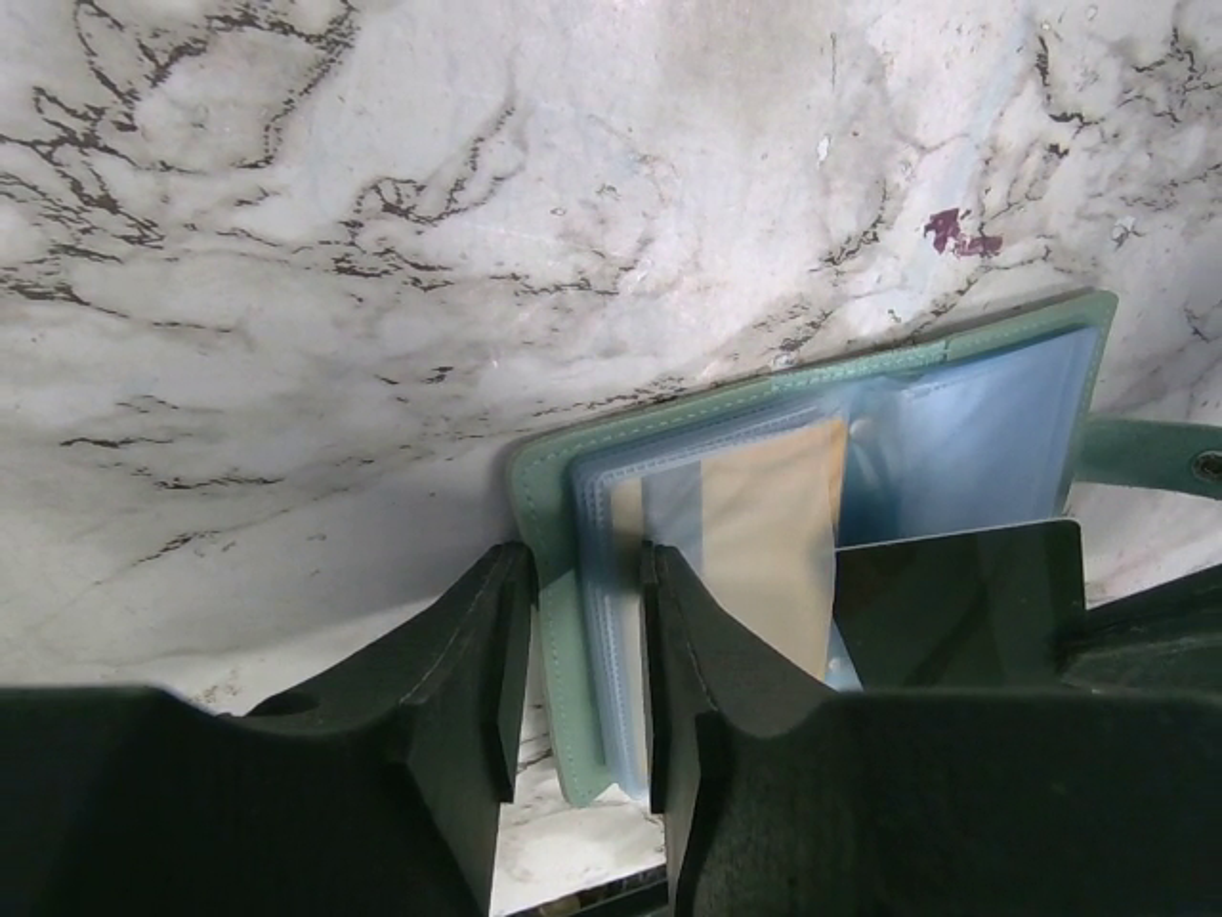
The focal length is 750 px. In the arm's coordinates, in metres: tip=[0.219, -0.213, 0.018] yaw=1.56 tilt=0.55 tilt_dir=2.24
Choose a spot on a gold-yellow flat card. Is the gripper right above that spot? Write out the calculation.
Gold-yellow flat card: at (774, 535)
Going straight down, the gripper lands at: (583, 562)
Offset right in the picture ≈ 0.042 m
Offset up in the picture ≈ -0.003 m
Picture right, in the arm's axes = (cos(yaw), sin(yaw)) = (cos(1.56), sin(1.56)) = (0.011, 1.000)
Picture up, in the arm's axes = (-sin(yaw), cos(yaw)) = (-1.000, 0.011)
Move = offset right * picture right + offset up * picture up = 0.042 * (0.011, 1.000) + (-0.003) * (-1.000, 0.011) = (0.003, 0.042) m
Goal = tip + move = (0.219, -0.213) + (0.003, 0.042) = (0.222, -0.171) m
Length of the move = sqrt(0.003^2 + 0.042^2) = 0.042 m
Lined up (within 0.02 m)? 0.042 >= 0.02, so no
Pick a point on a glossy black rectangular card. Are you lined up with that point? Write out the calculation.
Glossy black rectangular card: at (955, 604)
Going straight down, the gripper lands at: (583, 562)
Offset right in the picture ≈ 0.082 m
Offset up in the picture ≈ -0.022 m
Picture right, in the arm's axes = (cos(yaw), sin(yaw)) = (cos(1.56), sin(1.56)) = (0.011, 1.000)
Picture up, in the arm's axes = (-sin(yaw), cos(yaw)) = (-1.000, 0.011)
Move = offset right * picture right + offset up * picture up = 0.082 * (0.011, 1.000) + (-0.022) * (-1.000, 0.011) = (0.023, 0.082) m
Goal = tip + move = (0.219, -0.213) + (0.023, 0.082) = (0.242, -0.131) m
Length of the move = sqrt(0.023^2 + 0.082^2) = 0.085 m
Lined up (within 0.02 m)? 0.085 >= 0.02, so no
